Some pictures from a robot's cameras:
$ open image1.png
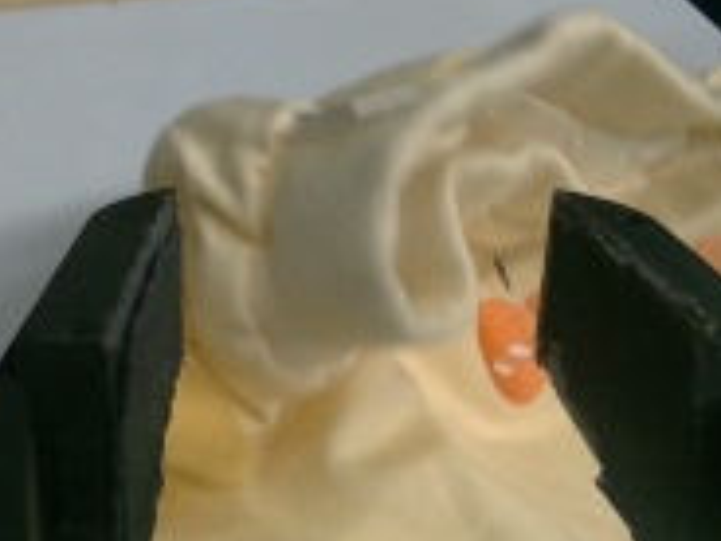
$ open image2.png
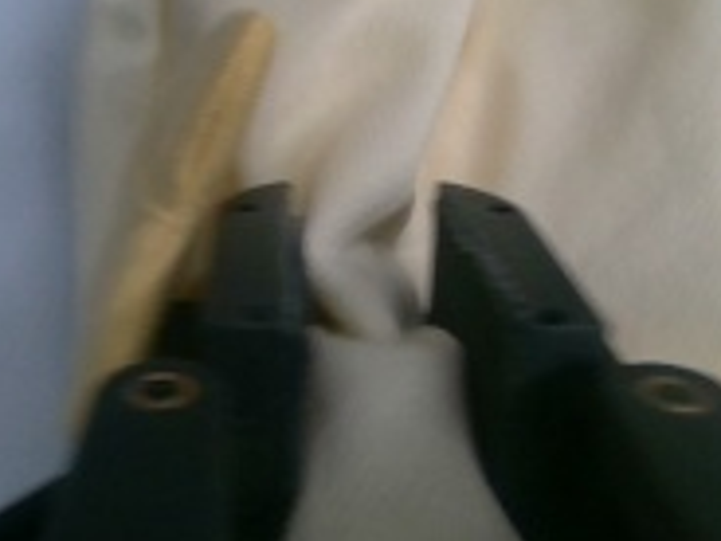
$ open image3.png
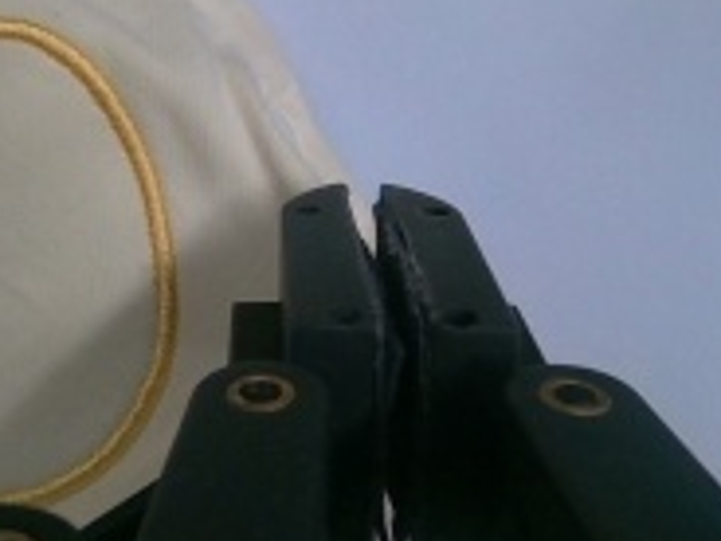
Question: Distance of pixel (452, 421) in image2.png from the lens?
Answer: Its depth is about 3.5in.

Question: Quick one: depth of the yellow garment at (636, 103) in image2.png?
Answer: I'd estimate 5.3in.

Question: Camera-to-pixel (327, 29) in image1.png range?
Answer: 13.9in from the camera.

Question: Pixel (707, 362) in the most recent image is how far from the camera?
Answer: It's about 7.0in away.

